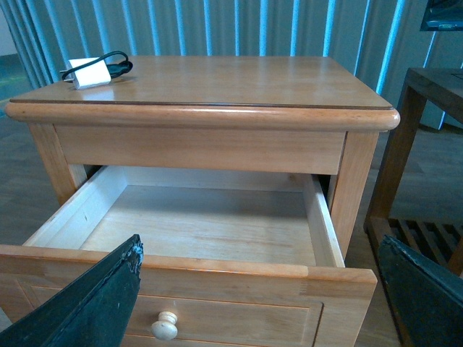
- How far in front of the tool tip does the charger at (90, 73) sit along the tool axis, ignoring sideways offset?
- Around 33.6 centimetres.
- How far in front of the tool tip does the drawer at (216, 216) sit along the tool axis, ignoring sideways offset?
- Around 29.7 centimetres.
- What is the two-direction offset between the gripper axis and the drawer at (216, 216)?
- Left 3.4 centimetres, down 21.9 centimetres.
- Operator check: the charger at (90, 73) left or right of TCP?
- Left.
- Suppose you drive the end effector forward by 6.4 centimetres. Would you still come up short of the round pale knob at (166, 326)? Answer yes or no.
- Yes.
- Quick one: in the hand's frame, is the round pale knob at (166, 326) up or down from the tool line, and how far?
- Down 18.1 centimetres.
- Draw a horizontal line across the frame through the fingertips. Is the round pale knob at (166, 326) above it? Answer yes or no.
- No.
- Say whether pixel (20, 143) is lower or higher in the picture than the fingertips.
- Higher.
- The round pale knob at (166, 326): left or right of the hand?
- Left.
